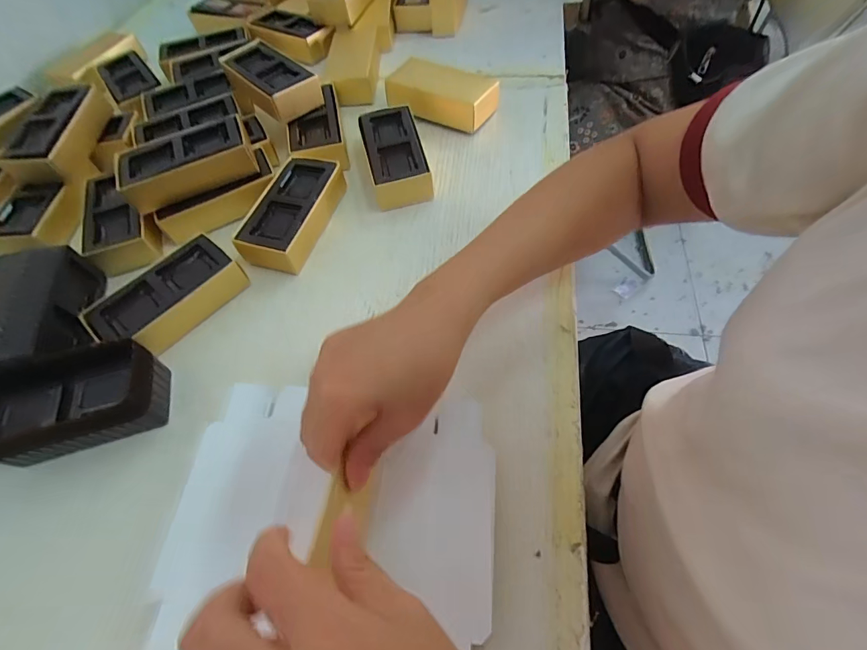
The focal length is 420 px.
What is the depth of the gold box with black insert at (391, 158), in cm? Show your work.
Edges: (386, 108), (409, 205)
True size ≈ 9.9 cm
Size in the image = √((409 − 386)² + (205 − 108)²) = 100 px
Distance = focal length × true size / size in the image = 420 × 9.9 / 100 = 41.6 cm
